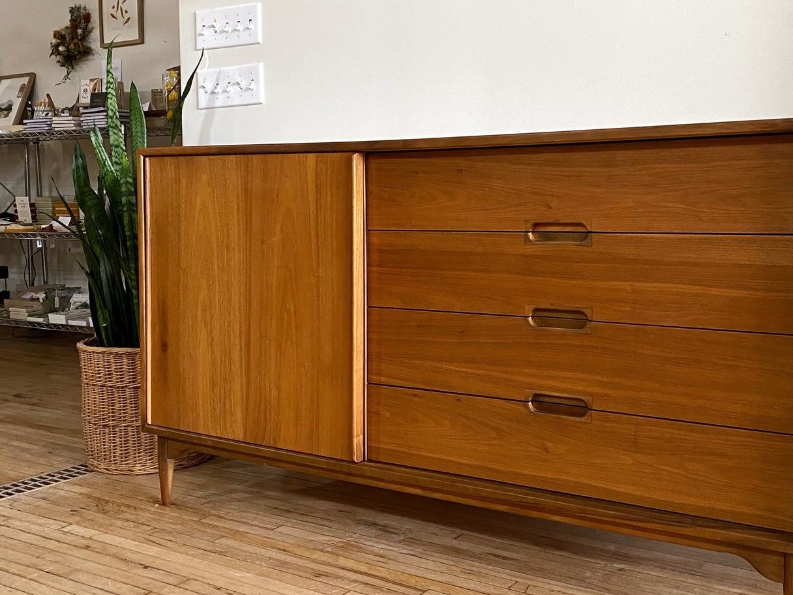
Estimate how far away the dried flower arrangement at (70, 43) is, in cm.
436.3
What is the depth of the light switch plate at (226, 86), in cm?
248.0
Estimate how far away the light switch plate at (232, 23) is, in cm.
247.1
